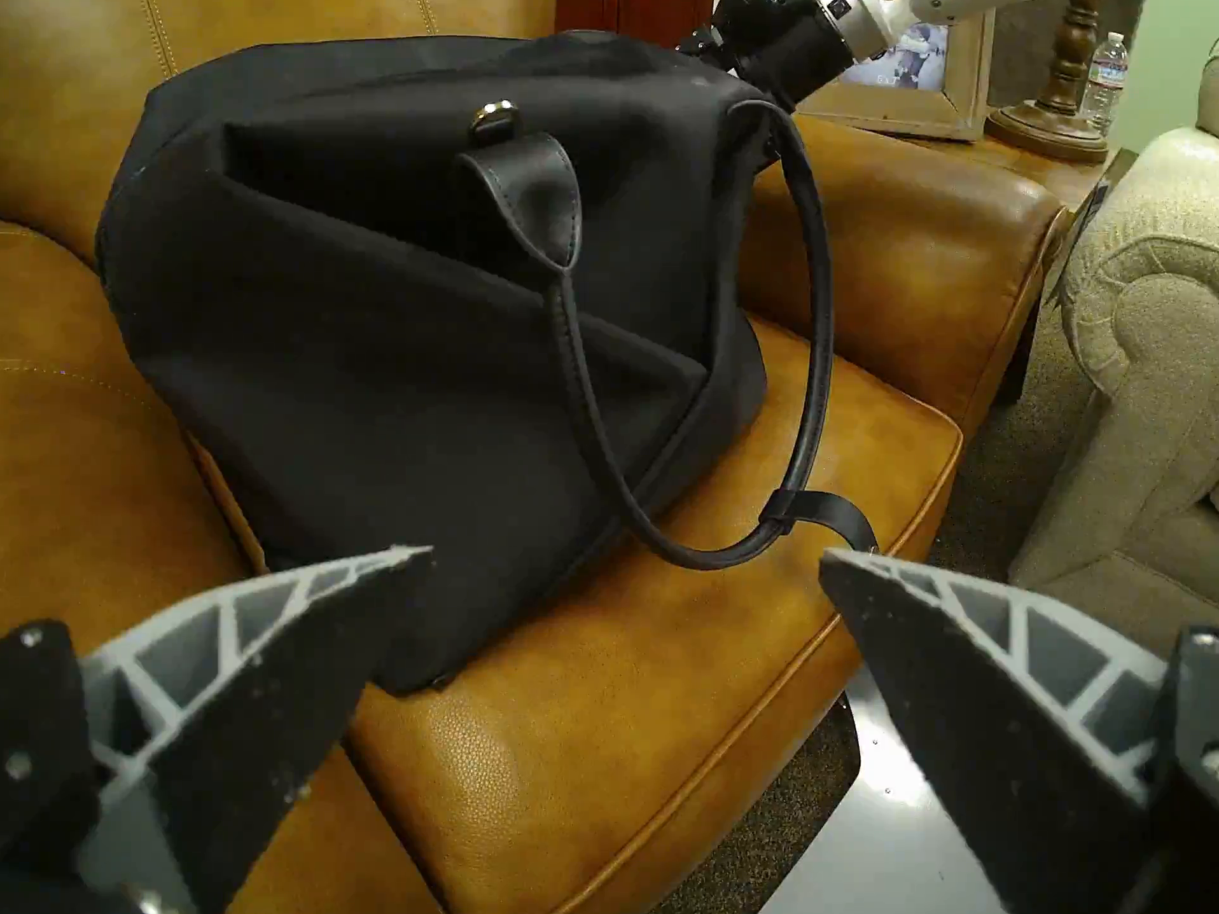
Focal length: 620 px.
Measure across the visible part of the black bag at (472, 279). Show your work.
Real span ≈ 30.2 cm
Edge pixels: (399, 39), (565, 580)
Span in the image = √((565 - 399)² + (580 - 39)²) = 566 px
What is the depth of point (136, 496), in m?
0.268
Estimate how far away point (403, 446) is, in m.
0.255
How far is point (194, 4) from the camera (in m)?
0.512
